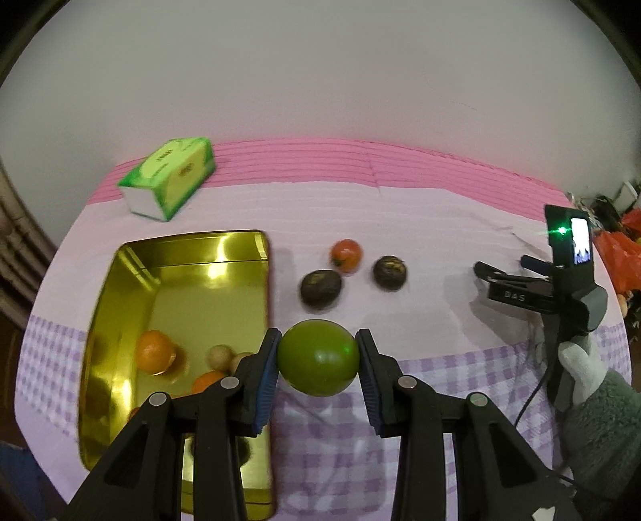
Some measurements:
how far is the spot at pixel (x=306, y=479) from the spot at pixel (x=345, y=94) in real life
51.6 cm
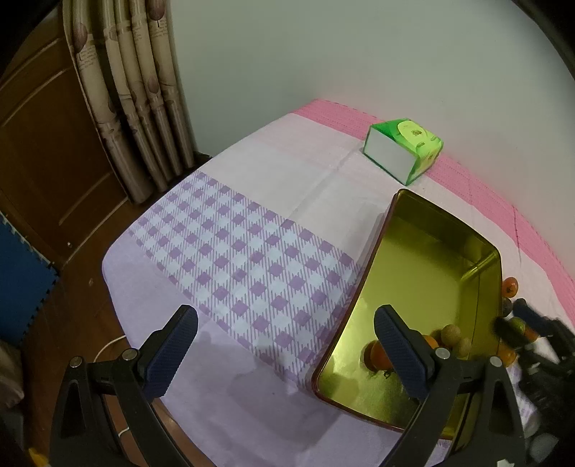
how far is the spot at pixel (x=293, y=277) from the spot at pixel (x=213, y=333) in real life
9.4 cm
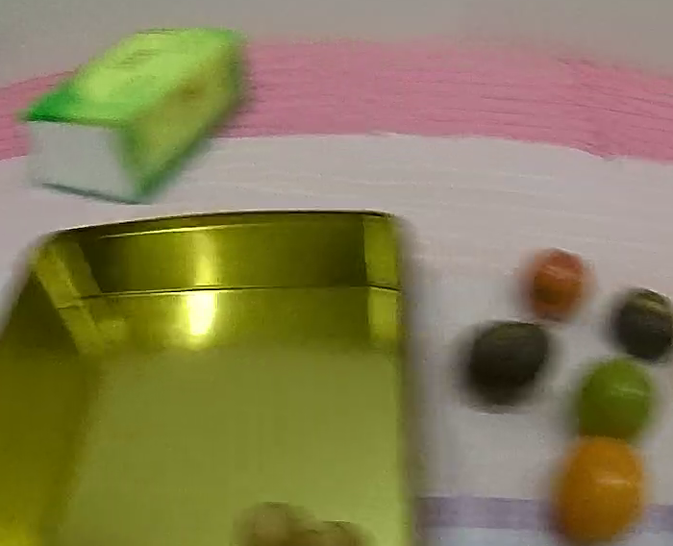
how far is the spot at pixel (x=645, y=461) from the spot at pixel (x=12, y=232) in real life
38.1 cm
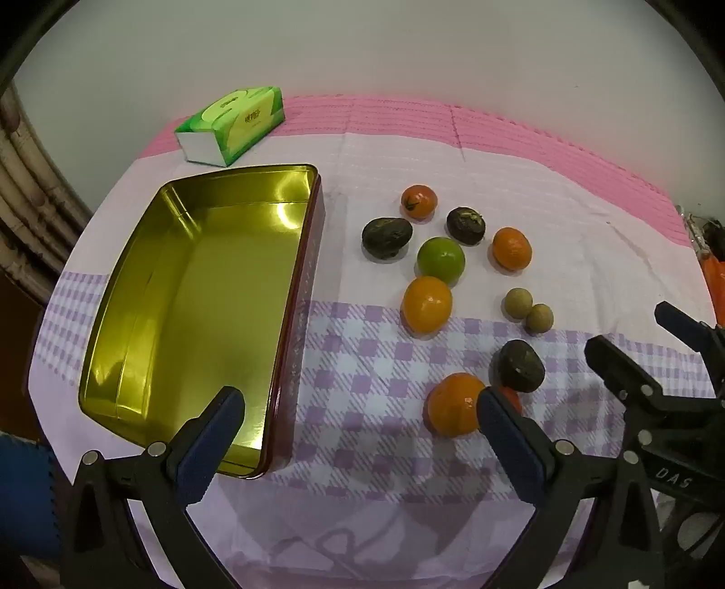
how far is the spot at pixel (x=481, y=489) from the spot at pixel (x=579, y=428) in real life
10.3 cm
